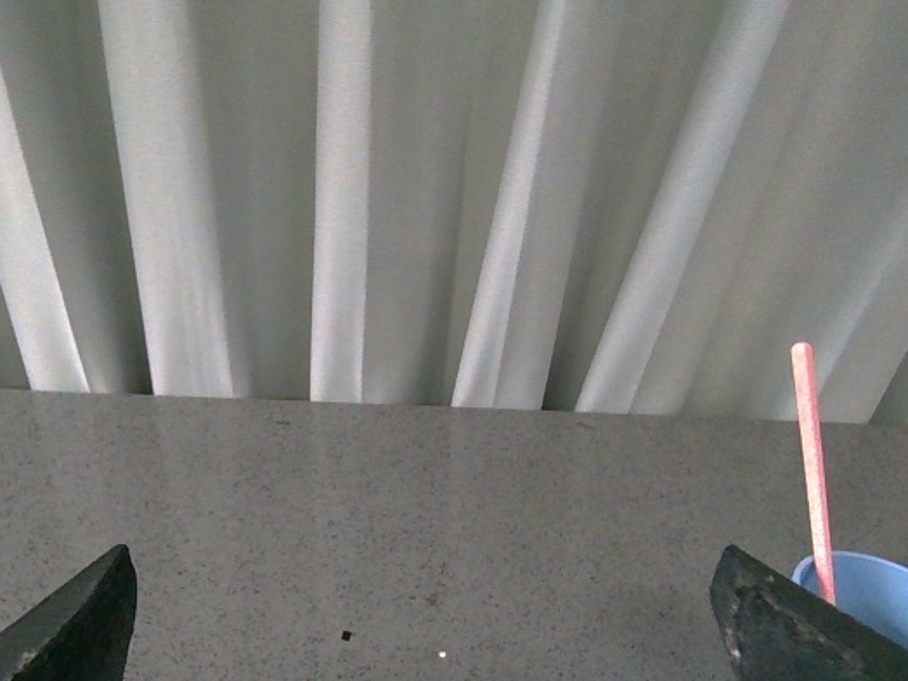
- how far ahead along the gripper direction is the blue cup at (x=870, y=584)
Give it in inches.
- 7 inches.
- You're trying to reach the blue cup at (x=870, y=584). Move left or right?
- Right, judging by the image.
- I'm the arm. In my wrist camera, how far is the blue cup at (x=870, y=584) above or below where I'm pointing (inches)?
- Shift 7 inches down to line up.
